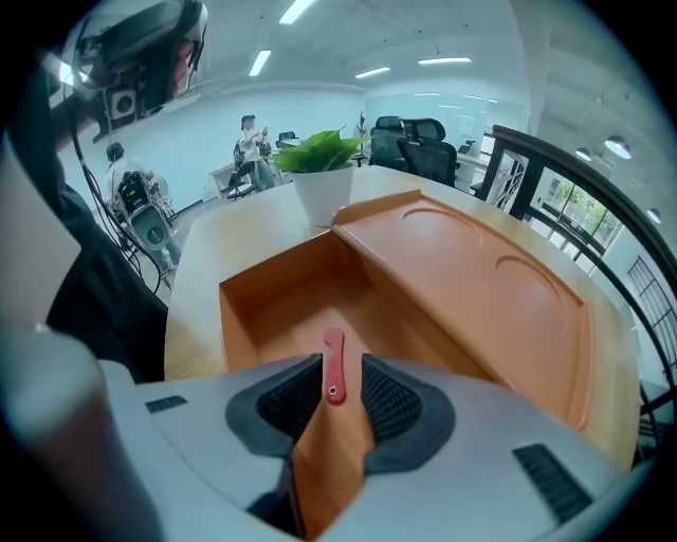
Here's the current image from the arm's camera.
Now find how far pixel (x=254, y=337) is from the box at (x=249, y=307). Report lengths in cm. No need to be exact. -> Around 3 cm, point to point.
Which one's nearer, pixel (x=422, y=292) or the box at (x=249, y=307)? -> Should be pixel (x=422, y=292).
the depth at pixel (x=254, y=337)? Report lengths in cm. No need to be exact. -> 15 cm, roughly.
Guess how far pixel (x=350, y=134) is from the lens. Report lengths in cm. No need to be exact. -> Looks like 434 cm.
